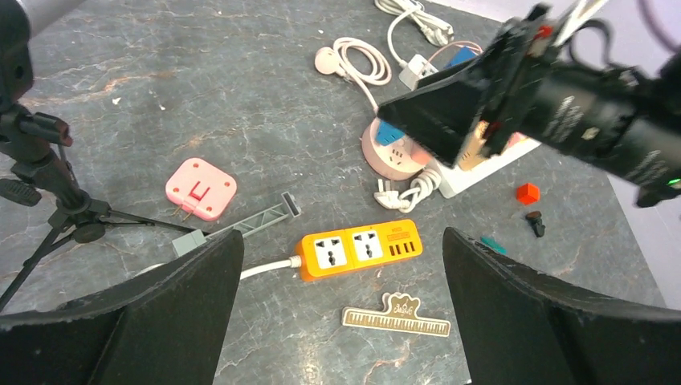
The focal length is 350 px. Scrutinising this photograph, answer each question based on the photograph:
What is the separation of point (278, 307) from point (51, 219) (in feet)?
0.727

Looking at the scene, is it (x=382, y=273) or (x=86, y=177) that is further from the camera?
(x=382, y=273)

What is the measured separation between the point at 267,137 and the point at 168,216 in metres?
0.158

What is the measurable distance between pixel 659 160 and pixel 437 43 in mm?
532

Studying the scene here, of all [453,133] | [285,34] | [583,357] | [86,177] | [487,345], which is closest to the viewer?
[583,357]

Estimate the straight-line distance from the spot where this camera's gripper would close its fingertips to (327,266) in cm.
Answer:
25.1

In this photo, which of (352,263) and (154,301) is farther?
(352,263)

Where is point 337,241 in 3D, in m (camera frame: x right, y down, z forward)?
(-0.010, 0.056, 0.408)

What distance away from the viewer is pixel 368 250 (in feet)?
1.376

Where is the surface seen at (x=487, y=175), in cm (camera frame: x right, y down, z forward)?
(24.6, -3.2, 60.0)

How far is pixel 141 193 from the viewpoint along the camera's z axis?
14.64 inches

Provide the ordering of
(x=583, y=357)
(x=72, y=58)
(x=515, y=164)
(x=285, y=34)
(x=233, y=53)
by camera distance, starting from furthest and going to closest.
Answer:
(x=515, y=164), (x=285, y=34), (x=233, y=53), (x=72, y=58), (x=583, y=357)

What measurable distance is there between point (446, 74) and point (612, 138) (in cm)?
14.6

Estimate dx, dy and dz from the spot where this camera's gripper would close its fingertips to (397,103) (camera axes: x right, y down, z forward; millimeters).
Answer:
(42, -88, 119)

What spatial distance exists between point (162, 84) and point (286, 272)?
278 mm

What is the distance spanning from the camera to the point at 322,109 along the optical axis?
0.511 metres

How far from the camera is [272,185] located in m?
0.436

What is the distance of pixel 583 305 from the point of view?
68mm

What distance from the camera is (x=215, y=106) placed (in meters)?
0.445

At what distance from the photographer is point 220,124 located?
0.438 meters

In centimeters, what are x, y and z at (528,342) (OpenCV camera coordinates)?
(4.2, 3.4, 7.9)

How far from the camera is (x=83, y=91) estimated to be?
38.7cm

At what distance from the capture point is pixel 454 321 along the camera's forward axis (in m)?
0.466

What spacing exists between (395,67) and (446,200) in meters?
0.252

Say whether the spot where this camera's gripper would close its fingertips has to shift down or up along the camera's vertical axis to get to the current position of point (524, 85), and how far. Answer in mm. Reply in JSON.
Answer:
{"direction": "up", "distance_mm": 88}

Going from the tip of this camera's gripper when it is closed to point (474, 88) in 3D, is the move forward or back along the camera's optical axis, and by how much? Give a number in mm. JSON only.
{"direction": "forward", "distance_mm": 77}

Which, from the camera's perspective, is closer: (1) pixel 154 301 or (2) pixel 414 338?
(1) pixel 154 301
